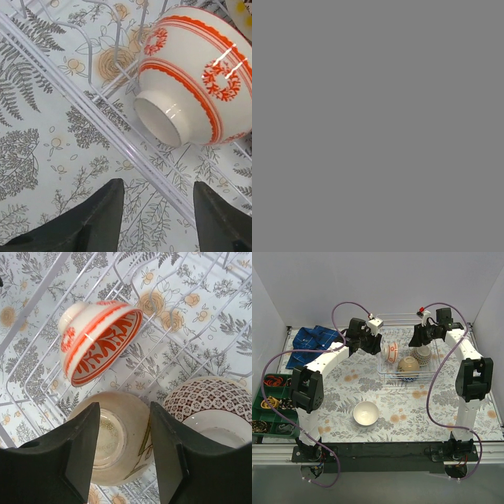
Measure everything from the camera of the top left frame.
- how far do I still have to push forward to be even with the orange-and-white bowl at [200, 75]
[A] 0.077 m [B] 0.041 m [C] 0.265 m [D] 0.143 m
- A
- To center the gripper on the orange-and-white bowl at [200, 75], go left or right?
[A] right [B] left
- A
